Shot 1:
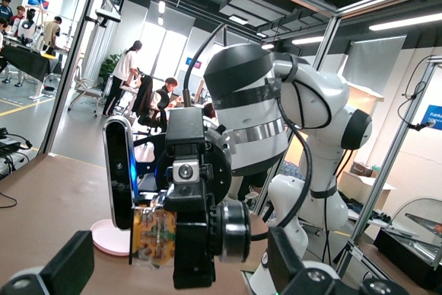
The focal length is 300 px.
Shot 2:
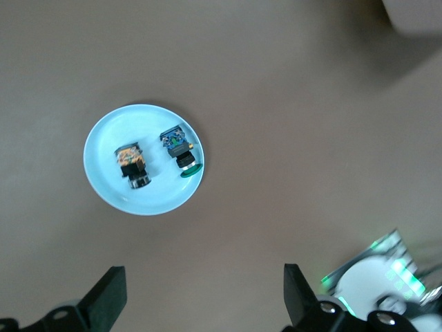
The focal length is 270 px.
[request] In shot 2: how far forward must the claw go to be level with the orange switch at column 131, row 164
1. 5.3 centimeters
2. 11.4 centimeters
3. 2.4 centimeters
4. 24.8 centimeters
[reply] 4
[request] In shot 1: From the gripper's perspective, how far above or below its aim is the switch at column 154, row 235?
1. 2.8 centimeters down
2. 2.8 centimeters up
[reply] 1
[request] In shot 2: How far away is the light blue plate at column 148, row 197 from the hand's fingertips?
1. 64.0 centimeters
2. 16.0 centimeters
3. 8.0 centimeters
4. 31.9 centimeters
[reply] 4
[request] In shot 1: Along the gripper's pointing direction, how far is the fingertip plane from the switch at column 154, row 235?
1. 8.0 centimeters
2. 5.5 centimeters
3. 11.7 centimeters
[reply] 2
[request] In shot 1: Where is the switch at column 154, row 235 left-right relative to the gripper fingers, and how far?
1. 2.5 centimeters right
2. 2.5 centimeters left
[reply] 2
